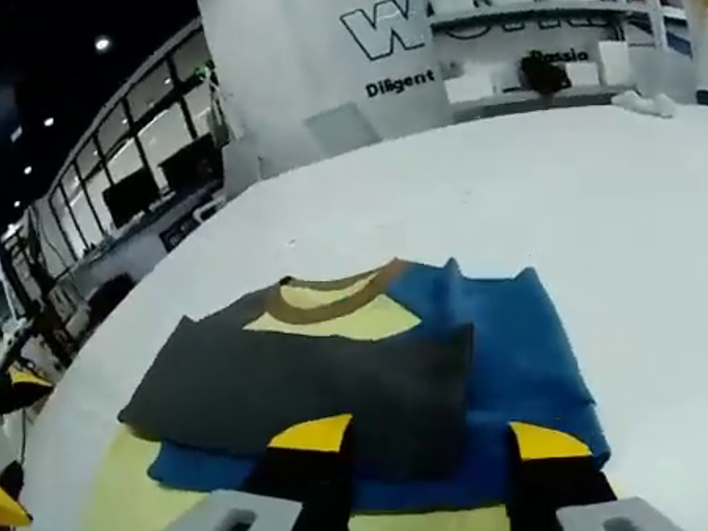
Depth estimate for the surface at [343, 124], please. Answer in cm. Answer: 189.3
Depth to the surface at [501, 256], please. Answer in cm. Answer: 24.5
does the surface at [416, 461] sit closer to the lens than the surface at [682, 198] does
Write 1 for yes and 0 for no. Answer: 1
